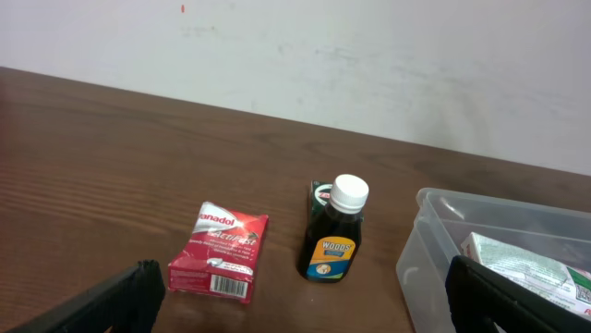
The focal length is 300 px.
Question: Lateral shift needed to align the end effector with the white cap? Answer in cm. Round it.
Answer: right by 4

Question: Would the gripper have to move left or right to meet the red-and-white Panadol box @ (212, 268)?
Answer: left

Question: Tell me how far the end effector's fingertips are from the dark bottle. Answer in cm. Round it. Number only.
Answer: 17

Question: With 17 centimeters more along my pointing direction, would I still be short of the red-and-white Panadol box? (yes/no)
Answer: No

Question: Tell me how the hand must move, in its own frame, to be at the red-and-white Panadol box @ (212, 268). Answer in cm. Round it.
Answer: left by 7, down by 11 and forward by 11

